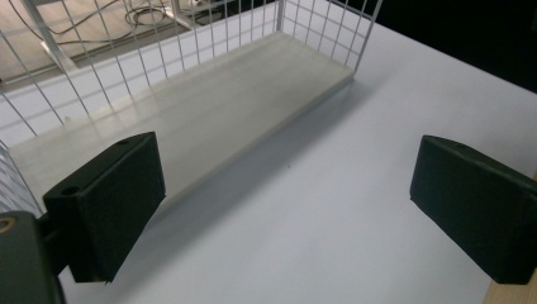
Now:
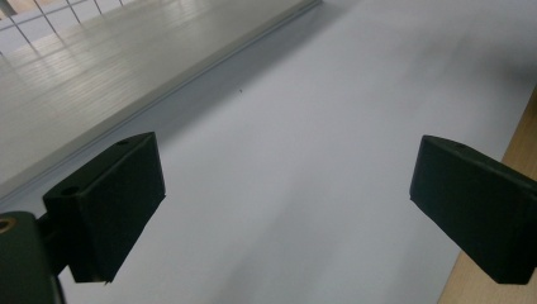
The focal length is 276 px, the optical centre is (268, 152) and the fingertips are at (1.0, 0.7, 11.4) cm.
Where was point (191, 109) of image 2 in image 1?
[250, 180]
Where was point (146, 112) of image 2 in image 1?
[212, 182]
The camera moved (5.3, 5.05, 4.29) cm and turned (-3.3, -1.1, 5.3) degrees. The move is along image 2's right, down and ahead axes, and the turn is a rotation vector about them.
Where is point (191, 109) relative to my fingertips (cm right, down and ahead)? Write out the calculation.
Match in image 1: (250, 180)
Lens distortion: small
Corrected for the turn = (250, 180) rotated by (3.3, 1.1, -5.3) degrees = (257, 165)
Parallax in x = 257 - 191 = 66 px
Pixels from centre = 257 - 268 = -11 px
Depth = (focal length × move right - pixels from centre × move ahead) / parallax = (276 × 5.3 - (-11) × 4.29) / 66 = (1462.8 - (-47.19)) / 66 = 1509.99 / 66 = 22.9 cm
Right of the camera = (x - centre x) × depth / focal length = (191 - 268) × 22.9 / 276 = -6.4 cm
Down from the camera = (y - centre y) × depth / focal length = (109 - 152) × 22.9 / 276 = -3.6 cm
From the fingertips = (right, down, depth) - fingertips = (-6.4, -3.6, 22.9) - (1.0, 0.7, 11.4) = (-7.4, -4.3, 11.5) cm
Would closing now pinch that exact spot? no
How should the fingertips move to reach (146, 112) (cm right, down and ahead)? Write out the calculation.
Match in image 1: (212, 182)
Lens distortion: small
Corrected for the turn = (212, 182) rotated by (3.3, 1.1, -5.3) degrees = (220, 171)
Parallax in x = 220 - 146 = 74 px
Pixels from centre = 220 - 268 = -48 px
Depth = (focal length × move right - pixels from centre × move ahead) / parallax = (276 × 5.3 - (-48) × 4.29) / 74 = (1462.8 - (-205.92)) / 74 = 1668.72 / 74 = 22.6 cm
Right of the camera = (x - centre x) × depth / focal length = (146 - 268) × 22.6 / 276 = -10.0 cm
Down from the camera = (y - centre y) × depth / focal length = (112 - 152) × 22.6 / 276 = -3.3 cm
From the fingertips = (right, down, depth) - fingertips = (-10.0, -3.3, 22.6) - (1.0, 0.7, 11.4) = (-11.0, -4.0, 11.2) cm
Would closing now pinch that exact spot? no
